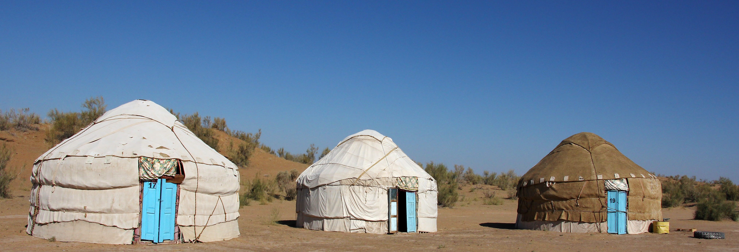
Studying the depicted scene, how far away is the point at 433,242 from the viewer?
10.8 metres

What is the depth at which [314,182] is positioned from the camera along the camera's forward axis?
42.0ft

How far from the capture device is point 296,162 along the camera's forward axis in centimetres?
3247

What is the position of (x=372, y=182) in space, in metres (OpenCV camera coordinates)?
(0.07, 1.40, 12.32)

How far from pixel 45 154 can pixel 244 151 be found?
19.2 meters

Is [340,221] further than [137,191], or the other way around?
[340,221]

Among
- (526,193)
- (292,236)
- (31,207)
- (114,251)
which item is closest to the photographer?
(114,251)

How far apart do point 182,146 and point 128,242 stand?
79.7 inches

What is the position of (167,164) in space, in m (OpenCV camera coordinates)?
(-3.65, 0.70, 8.95)

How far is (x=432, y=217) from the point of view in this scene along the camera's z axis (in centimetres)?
1298

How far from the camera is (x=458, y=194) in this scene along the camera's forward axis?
86.1ft

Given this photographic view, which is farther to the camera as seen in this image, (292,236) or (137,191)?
(292,236)

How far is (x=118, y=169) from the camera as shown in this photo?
28.3ft

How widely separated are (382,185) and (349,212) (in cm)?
105

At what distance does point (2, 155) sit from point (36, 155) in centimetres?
360

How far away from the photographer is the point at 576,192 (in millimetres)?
12812

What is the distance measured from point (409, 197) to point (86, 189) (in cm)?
719

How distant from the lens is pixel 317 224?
12789mm

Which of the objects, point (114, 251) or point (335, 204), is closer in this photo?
point (114, 251)

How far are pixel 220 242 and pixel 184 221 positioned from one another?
0.87m

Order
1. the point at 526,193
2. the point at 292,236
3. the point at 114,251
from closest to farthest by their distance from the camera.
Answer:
the point at 114,251 → the point at 292,236 → the point at 526,193

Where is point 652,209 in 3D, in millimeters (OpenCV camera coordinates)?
(7484, 2200, 13102)

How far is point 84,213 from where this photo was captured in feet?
28.3
